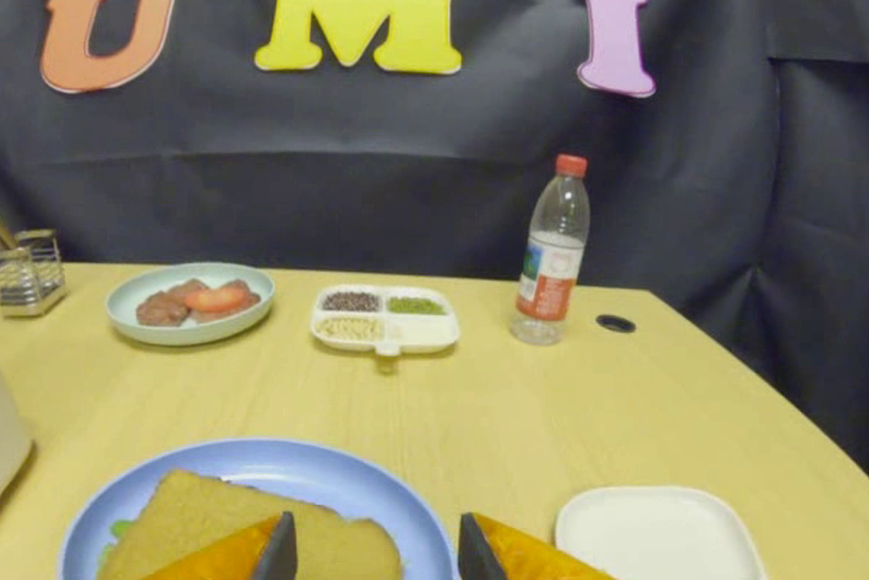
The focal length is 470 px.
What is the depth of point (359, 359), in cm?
47.0
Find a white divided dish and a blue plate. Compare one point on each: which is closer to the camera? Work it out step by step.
White divided dish: pixel (386, 318), depth ≈ 52.8 cm
Blue plate: pixel (415, 538), depth ≈ 22.3 cm
Comparison: 22.3 < 52.8
Closer: blue plate
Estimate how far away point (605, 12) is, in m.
0.625
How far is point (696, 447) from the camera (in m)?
0.345
